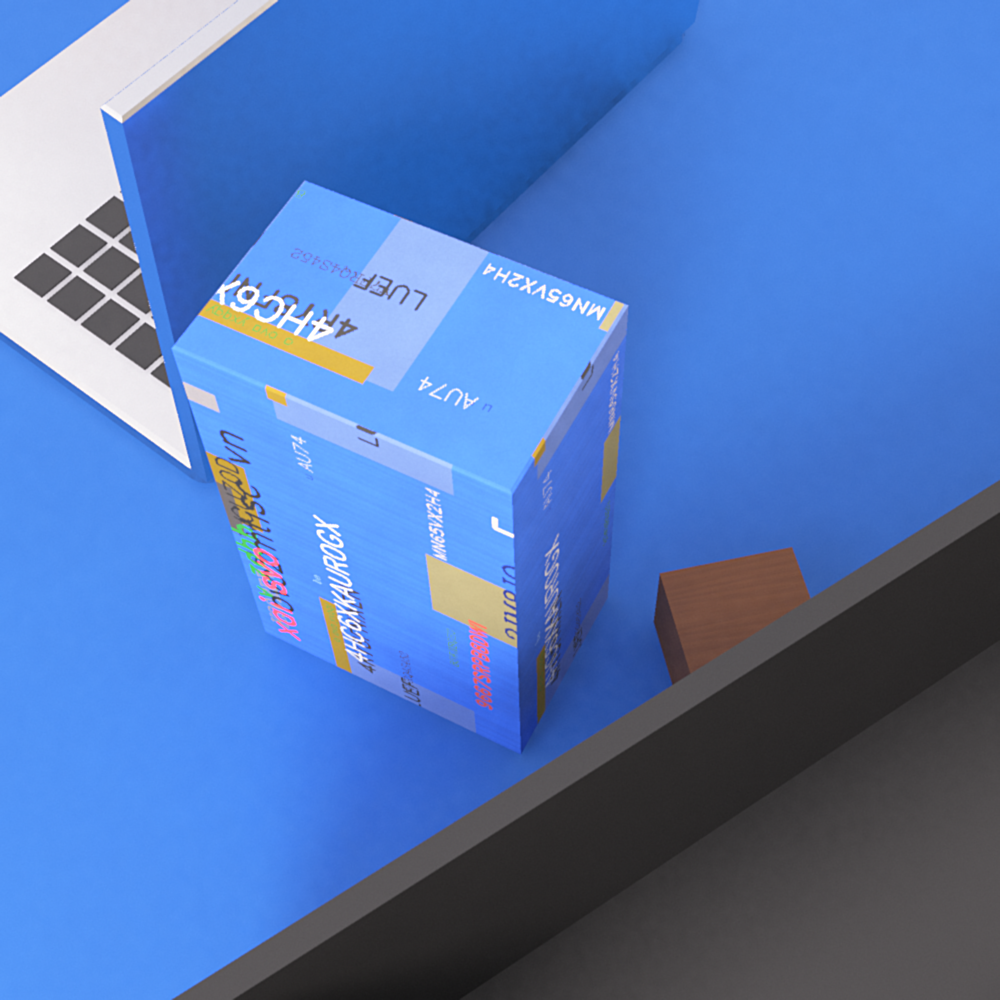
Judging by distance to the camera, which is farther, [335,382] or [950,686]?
[950,686]

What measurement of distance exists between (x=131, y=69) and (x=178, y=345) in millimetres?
314

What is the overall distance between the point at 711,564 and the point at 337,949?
0.20 m

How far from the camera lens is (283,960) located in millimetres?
353

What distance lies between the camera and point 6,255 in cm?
61.1

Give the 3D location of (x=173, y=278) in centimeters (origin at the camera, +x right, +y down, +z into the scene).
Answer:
(-9.6, -6.5, 45.6)

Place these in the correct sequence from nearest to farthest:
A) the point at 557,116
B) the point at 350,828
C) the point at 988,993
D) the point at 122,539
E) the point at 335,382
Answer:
the point at 335,382 < the point at 988,993 < the point at 350,828 < the point at 122,539 < the point at 557,116

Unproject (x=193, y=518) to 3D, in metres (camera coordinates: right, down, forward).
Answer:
(-0.110, 0.007, 0.558)

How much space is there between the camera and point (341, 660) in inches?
20.38

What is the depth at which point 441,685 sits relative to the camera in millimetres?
492

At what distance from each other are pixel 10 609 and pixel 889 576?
30.5 centimetres

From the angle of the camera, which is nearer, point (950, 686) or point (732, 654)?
point (732, 654)

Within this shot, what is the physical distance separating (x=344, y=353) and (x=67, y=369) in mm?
223

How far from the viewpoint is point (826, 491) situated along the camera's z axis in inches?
21.94

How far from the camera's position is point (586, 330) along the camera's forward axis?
0.40m

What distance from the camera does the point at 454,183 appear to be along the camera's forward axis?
57.5 centimetres

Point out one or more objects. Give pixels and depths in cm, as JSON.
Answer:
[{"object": "box", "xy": [414, 454], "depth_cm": 37.9}]

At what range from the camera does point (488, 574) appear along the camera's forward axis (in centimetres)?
41.2
